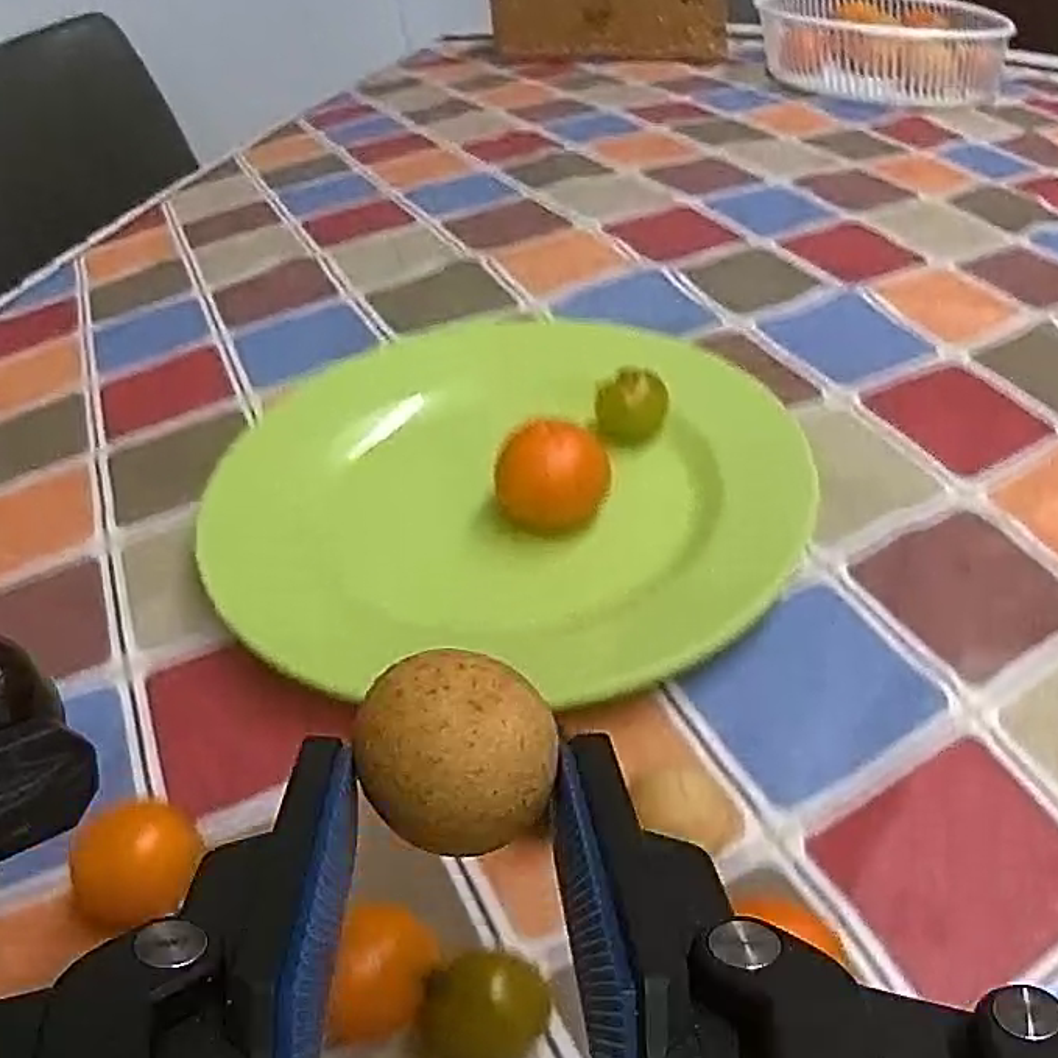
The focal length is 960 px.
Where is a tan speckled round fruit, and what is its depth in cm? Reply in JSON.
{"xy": [458, 753], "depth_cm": 11.2}
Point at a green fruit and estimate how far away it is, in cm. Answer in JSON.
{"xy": [486, 1007], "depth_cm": 18.5}
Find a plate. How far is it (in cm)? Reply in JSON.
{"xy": [379, 550], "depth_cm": 33.9}
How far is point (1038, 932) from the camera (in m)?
0.19
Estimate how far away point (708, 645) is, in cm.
26.2
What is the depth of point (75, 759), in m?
0.14
